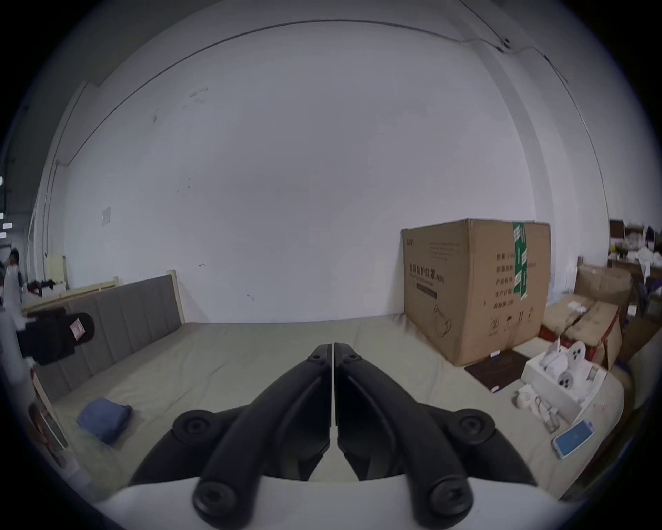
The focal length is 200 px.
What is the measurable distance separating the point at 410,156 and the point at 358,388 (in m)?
1.301

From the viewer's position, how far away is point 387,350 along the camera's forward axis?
0.728 m

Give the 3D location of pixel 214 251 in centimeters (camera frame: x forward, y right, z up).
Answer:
(109.5, -73.6, 8.5)

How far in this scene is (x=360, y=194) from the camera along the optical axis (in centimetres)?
106.8

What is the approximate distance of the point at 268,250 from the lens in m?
1.099

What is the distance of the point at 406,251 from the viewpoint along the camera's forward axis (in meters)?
1.048

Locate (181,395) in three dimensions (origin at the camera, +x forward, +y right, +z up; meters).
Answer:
(0.424, -0.492, -0.428)

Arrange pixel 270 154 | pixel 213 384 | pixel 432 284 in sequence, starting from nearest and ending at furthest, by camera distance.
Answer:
pixel 213 384, pixel 432 284, pixel 270 154

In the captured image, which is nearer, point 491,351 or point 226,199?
point 491,351

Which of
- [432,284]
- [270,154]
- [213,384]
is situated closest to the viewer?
[213,384]

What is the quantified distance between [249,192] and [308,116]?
2.014ft

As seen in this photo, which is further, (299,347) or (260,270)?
(260,270)

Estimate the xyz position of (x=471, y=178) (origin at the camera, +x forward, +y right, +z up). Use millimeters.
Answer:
(1043, 977, 598)

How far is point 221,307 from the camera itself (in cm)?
113.1

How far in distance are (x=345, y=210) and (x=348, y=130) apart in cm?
51.8

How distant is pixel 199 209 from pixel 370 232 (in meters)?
1.100

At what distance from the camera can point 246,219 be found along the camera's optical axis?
107.8cm

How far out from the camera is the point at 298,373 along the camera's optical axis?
0.077m

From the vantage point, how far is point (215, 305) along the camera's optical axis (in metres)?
1.130

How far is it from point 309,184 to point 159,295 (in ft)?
3.800

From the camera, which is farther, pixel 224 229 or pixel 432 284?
pixel 224 229

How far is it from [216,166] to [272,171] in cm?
41.3

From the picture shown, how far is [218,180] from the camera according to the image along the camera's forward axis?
1.046 meters
